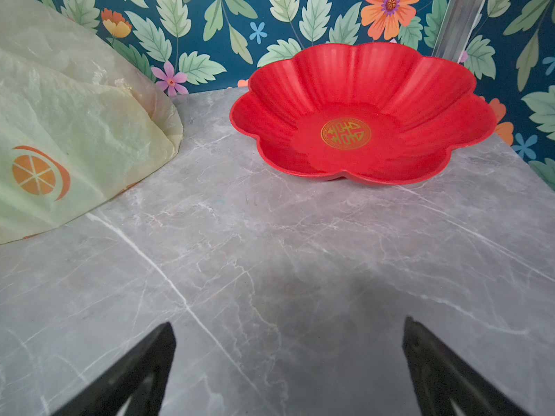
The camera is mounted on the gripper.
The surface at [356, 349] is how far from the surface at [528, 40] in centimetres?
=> Approx. 38.4 cm.
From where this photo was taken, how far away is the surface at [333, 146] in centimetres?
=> Approx. 26.7 cm.
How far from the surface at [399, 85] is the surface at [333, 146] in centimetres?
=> Approx. 12.1 cm.
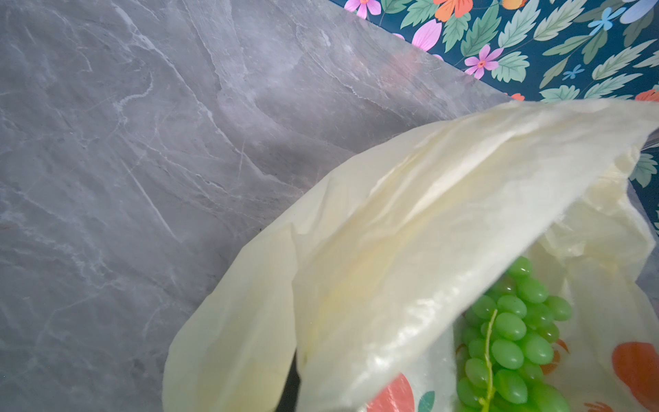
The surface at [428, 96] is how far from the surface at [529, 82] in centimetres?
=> Approx. 28.9 cm.
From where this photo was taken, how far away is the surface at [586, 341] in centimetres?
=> Approx. 18.2 cm.
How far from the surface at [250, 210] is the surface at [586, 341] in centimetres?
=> Approx. 28.2 cm.
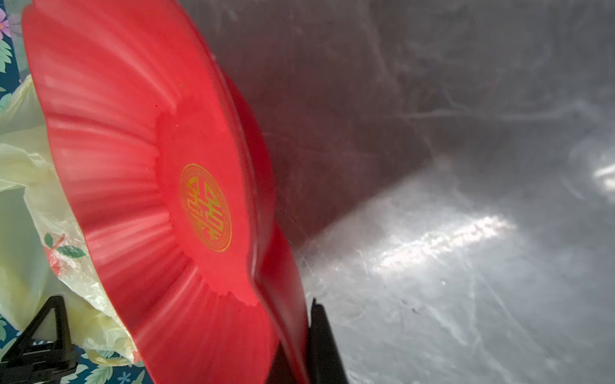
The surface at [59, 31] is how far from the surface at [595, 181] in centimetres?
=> Approx. 24.2 cm.
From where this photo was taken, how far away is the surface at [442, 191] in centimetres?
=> Approx. 11.1 cm.
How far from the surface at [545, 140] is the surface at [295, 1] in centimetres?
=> Approx. 11.6 cm.
